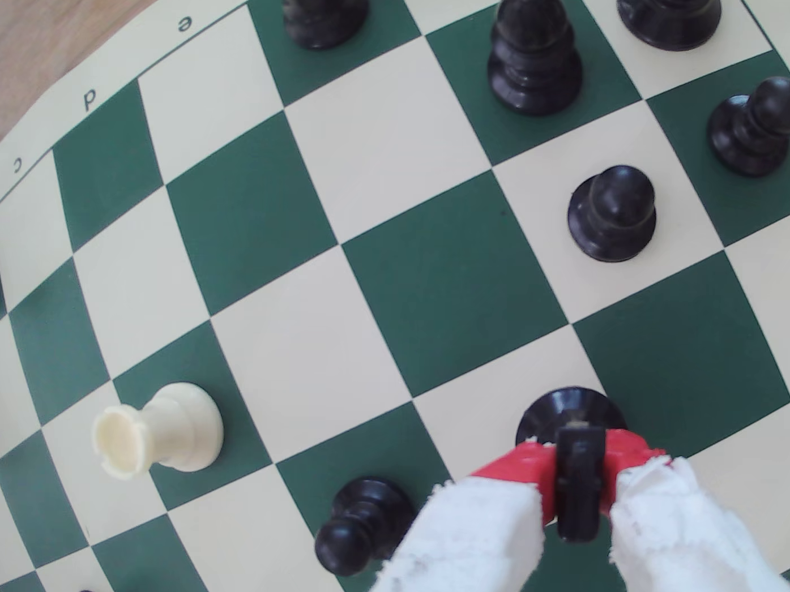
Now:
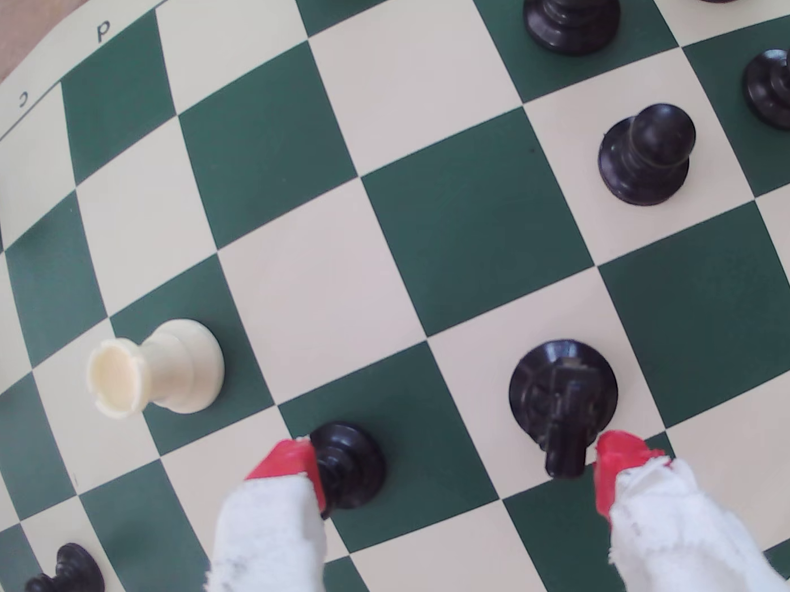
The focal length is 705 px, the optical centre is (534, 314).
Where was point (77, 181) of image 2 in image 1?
[73, 248]
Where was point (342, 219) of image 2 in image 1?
[326, 285]
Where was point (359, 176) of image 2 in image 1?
[340, 244]
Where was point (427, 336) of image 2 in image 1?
[413, 396]
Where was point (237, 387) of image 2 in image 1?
[236, 447]
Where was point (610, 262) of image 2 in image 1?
[584, 319]
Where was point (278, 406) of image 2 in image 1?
[276, 464]
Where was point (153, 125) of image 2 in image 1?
[142, 195]
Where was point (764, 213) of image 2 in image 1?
[734, 262]
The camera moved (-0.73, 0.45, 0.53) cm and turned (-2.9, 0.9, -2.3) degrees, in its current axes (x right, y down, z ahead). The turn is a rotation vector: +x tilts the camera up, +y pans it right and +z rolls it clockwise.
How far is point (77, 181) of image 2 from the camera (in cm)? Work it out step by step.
Same point in image 1: (73, 248)
Lens distortion: too large to triangulate
Depth by eye ≈ 14.1 cm
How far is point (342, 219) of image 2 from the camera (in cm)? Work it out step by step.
Same point in image 1: (326, 285)
Lens distortion: too large to triangulate
Depth by eye ≈ 14.0 cm
